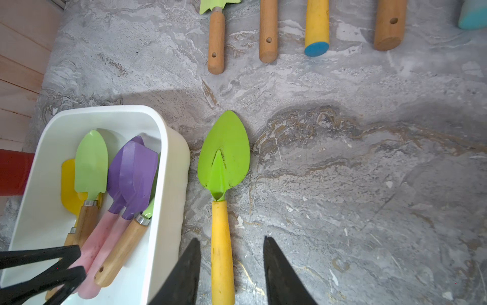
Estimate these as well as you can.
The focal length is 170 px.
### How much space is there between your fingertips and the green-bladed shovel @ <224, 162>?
Estimated at 11.0 cm.

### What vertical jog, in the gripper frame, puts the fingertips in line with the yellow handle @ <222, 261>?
Move 8.7 cm down.

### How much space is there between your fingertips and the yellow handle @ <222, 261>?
Estimated at 10.0 cm.

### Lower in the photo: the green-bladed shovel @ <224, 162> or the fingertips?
The fingertips are lower in the photo.

